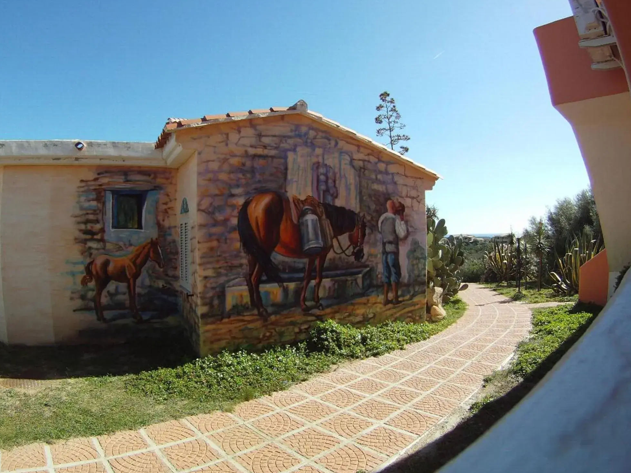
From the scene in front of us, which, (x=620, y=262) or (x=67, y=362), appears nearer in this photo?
(x=67, y=362)

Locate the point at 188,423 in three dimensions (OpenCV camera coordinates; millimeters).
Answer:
(-1505, 2201, 4644)

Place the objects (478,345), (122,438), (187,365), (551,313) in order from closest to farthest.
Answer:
1. (122,438)
2. (187,365)
3. (478,345)
4. (551,313)

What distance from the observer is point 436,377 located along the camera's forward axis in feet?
20.6

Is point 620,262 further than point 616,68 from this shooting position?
Yes

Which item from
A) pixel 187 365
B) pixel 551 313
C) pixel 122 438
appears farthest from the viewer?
pixel 551 313

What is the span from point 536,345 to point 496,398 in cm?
272

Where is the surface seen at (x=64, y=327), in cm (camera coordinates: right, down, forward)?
(-485, 175, 729)

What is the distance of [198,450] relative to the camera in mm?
4115

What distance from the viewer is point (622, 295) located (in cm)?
150

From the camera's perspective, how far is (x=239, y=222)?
6782 millimetres

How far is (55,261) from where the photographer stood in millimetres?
7237

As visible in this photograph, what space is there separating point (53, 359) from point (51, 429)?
2.82 meters

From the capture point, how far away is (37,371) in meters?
6.06

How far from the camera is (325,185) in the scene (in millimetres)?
7737

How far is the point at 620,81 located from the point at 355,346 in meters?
6.56

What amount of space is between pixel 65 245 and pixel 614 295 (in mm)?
8240

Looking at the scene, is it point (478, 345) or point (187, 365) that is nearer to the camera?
point (187, 365)

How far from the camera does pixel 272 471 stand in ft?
12.4

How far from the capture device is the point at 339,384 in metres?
5.95

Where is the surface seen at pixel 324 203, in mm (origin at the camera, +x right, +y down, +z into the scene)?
(149, -647, 7748)

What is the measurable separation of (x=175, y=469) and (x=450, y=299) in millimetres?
11089

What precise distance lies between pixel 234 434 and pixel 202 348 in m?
2.26
